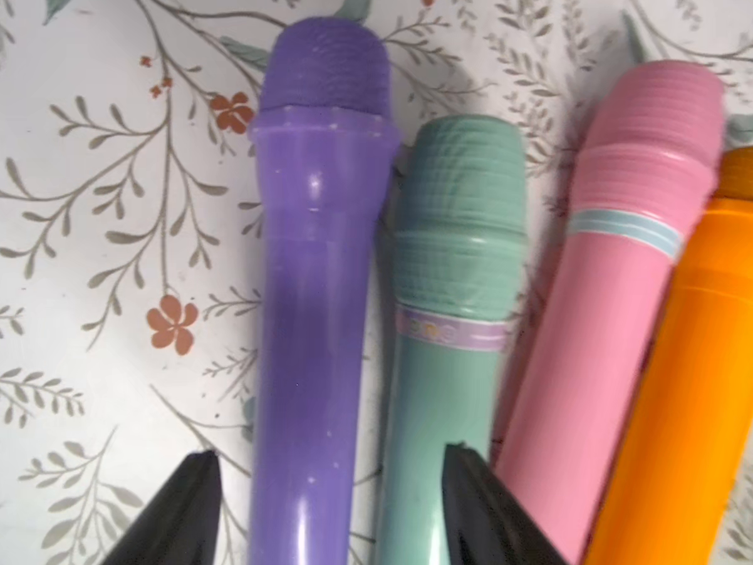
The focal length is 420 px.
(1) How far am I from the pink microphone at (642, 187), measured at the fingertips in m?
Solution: Something like 0.145 m.
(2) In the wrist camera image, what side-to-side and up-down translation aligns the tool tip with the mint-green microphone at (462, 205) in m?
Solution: The offset is 0.043 m right and 0.035 m up.
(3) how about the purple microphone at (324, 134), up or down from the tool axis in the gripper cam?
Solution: Move up in the image.
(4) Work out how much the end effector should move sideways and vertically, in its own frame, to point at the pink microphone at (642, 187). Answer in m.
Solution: Aligning the claw with the pink microphone at (642, 187) in the end effector's frame takes 0.116 m right and 0.032 m up.
